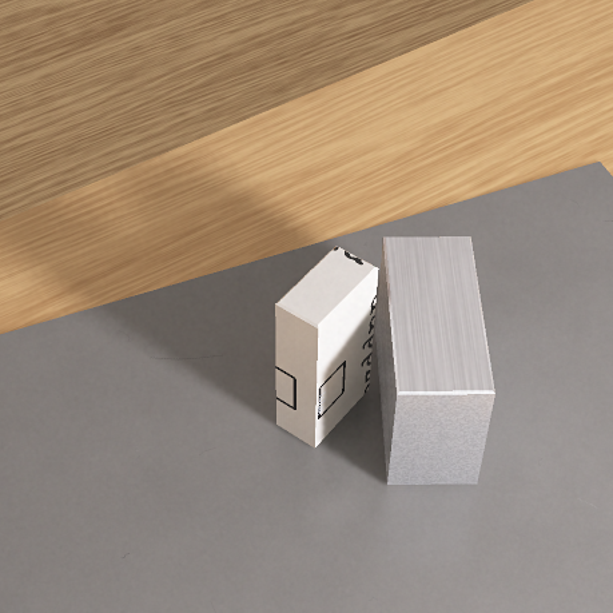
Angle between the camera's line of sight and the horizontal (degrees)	48°
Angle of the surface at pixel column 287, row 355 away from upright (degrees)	0°
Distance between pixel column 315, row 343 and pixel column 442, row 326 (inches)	2 inches
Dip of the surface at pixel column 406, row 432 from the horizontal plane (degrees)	90°
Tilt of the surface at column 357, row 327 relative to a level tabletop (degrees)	90°
